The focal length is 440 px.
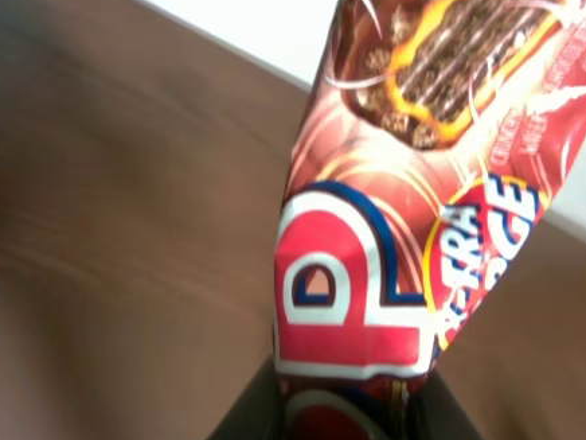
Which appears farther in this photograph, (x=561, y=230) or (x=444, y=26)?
(x=561, y=230)

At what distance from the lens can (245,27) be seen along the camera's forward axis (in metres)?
0.572

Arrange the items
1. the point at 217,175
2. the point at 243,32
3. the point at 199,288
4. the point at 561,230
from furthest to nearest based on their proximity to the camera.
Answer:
the point at 561,230
the point at 243,32
the point at 217,175
the point at 199,288

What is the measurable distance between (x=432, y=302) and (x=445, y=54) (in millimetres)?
44

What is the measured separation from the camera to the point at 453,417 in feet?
0.207

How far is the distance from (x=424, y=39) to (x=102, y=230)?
0.424 metres

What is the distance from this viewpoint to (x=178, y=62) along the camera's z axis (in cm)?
55.8

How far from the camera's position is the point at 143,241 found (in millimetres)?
460

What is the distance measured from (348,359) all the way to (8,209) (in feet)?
1.400

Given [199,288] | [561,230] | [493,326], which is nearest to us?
[199,288]

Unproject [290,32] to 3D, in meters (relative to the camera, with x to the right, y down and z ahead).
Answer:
(-0.001, -0.243, 0.570)

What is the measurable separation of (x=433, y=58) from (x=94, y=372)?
411mm

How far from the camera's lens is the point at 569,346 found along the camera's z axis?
77.8 cm

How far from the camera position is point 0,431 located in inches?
14.04

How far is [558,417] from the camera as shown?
2.260 ft

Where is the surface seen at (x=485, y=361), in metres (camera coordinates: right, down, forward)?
(0.301, 0.220, 0.649)

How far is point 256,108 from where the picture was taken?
1.948 feet

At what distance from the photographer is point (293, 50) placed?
594mm

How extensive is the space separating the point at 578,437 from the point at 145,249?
769 millimetres

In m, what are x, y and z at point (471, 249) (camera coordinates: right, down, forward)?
(0.033, 0.005, 0.077)

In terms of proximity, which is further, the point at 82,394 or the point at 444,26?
the point at 82,394

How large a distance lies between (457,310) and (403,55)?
47 mm

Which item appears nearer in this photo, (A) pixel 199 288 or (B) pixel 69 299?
(B) pixel 69 299
